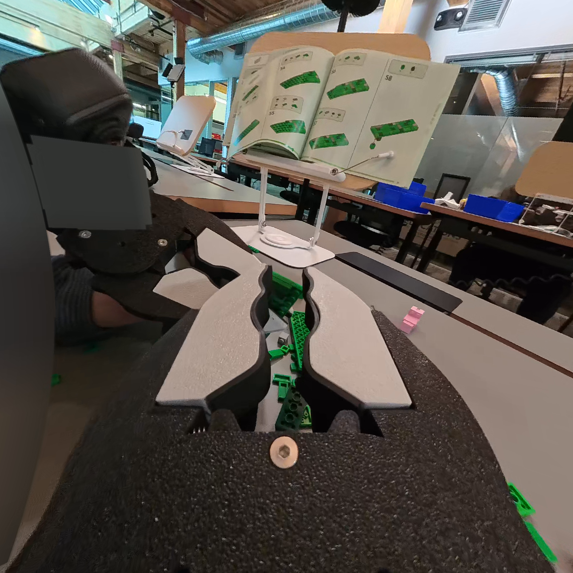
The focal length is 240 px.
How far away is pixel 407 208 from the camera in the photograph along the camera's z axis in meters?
1.68

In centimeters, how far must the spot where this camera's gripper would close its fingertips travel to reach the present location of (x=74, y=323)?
16.4

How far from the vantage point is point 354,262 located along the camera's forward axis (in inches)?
21.15

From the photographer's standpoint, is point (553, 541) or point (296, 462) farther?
point (553, 541)

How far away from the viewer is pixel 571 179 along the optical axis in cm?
108.6

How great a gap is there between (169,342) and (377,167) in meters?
0.42

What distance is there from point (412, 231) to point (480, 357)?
180.7cm

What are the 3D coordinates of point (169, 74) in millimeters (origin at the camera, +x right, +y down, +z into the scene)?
(-1635, -2959, 3355)

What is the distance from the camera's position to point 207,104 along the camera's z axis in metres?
0.88

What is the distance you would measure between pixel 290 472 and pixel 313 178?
0.47m

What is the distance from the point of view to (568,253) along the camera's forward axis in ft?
3.84

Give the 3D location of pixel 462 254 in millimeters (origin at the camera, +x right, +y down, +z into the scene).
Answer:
(1321, -243, 1803)

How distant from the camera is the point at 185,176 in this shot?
33.52 inches

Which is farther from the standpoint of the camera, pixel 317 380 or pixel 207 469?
pixel 317 380

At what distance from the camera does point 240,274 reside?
17.5cm

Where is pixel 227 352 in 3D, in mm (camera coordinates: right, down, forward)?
(-19, 21, 76)

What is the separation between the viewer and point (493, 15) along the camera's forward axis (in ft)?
8.56

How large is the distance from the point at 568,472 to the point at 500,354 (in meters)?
0.16

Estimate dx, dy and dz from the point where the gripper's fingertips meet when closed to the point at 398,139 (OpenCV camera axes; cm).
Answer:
(17.7, -22.2, 23.7)

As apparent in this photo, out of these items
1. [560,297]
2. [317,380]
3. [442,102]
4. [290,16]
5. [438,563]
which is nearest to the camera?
[438,563]

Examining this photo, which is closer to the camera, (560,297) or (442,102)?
(442,102)

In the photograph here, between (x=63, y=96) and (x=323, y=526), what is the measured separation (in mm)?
147

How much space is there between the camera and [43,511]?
0.365 feet

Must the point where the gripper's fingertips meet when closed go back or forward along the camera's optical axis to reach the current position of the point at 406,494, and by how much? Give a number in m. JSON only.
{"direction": "back", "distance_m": 0.099}

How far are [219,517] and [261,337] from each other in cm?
4.6

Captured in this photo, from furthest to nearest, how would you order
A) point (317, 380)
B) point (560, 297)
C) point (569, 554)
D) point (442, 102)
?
point (560, 297) → point (442, 102) → point (569, 554) → point (317, 380)

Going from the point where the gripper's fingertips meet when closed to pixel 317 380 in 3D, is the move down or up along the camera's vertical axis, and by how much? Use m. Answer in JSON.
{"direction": "down", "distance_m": 0.036}
